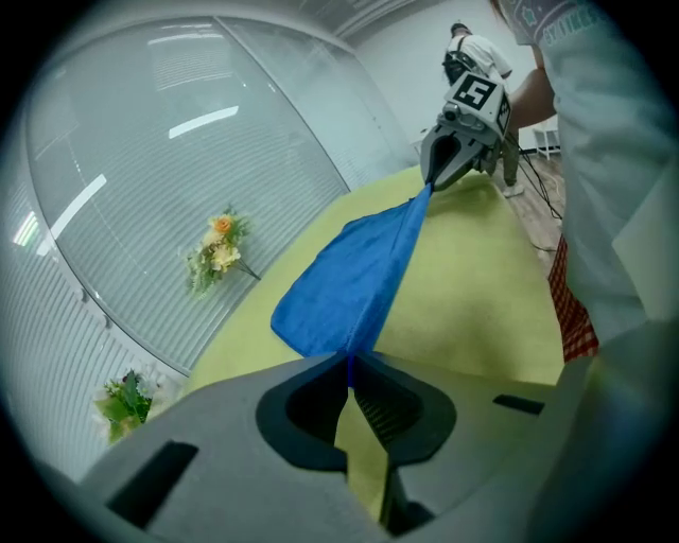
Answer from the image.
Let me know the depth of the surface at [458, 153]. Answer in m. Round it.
0.18 m

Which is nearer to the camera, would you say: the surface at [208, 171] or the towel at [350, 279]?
the towel at [350, 279]

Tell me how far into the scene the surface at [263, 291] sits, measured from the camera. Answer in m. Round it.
0.39 m

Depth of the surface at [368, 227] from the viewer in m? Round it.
0.31 m

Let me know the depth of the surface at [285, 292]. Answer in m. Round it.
0.32 m

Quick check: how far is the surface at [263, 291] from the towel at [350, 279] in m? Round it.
0.28 m

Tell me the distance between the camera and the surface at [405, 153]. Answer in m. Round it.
1.76 m

